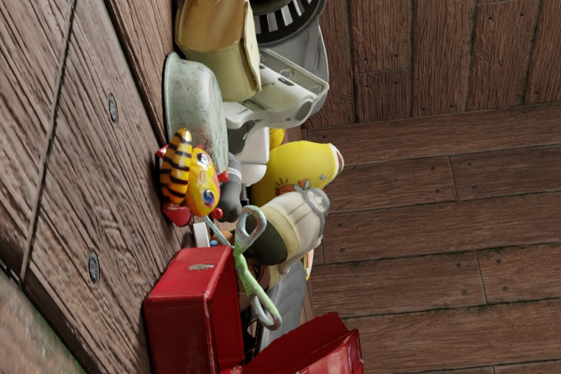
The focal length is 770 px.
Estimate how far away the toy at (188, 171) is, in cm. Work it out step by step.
Edge pixels: (184, 127), (184, 226)
Real size parallel to the image plane ≈ 8.8 cm
Size in the image = 226 − 127 = 99 px
Distance from the camera = focal length × real size ÷ size in the image = 770 × 8.8 ÷ 99 = 68.4 cm
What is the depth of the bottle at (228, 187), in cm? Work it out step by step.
Edge pixels: (234, 155), (226, 222)
Real size parallel to the image plane ≈ 8.2 cm
Size in the image = √((234 − 226)² + (222 − 155)²) = 67 px
Distance from the camera = focal length × real size ÷ size in the image = 770 × 8.2 ÷ 67 = 94.2 cm
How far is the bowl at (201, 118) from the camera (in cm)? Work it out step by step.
Edge pixels: (170, 53), (221, 173)
Real size parallel to the image plane ≈ 13.3 cm
Size in the image = √((221 − 170)² + (173 − 53)²) = 130 px
Distance from the camera = focal length × real size ÷ size in the image = 770 × 13.3 ÷ 130 = 78.8 cm
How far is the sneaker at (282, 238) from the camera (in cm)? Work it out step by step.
Edge pixels: (248, 263), (326, 194)
Real size parallel to the image plane ≈ 12.9 cm
Size in the image = √((326 − 248)² + (263 − 194)²) = 104 px
Distance from the camera = focal length × real size ÷ size in the image = 770 × 12.9 ÷ 104 = 95.5 cm
